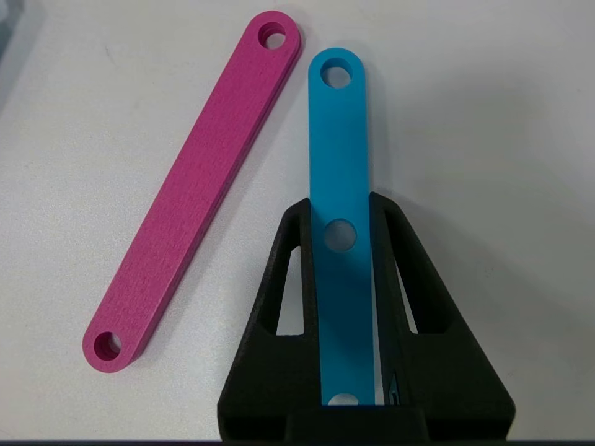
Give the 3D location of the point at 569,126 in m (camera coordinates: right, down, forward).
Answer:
(0.087, -0.031, 0.127)

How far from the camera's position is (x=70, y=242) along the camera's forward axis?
14.0 centimetres

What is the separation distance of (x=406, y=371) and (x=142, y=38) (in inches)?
5.39

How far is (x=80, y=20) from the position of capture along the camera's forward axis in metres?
0.146

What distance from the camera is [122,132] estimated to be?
0.141 metres

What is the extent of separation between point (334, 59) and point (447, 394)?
10.1cm

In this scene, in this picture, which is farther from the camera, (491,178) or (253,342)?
(491,178)

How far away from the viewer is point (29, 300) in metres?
0.140

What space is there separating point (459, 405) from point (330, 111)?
89mm

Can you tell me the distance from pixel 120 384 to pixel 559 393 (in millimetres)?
140

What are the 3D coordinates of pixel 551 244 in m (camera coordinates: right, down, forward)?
(0.080, 0.007, 0.125)

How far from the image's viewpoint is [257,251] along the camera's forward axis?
13.3 cm

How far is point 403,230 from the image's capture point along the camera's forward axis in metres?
0.111

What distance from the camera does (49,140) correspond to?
0.470 ft

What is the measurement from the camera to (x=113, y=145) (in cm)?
14.1

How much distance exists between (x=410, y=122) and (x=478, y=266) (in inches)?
2.01

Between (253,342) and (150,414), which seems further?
(150,414)

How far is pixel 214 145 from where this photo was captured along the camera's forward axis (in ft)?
0.428

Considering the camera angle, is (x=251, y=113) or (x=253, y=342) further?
(x=251, y=113)

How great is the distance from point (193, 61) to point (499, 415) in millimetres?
135

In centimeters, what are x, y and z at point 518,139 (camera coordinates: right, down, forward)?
(7.1, -2.7, 12.8)
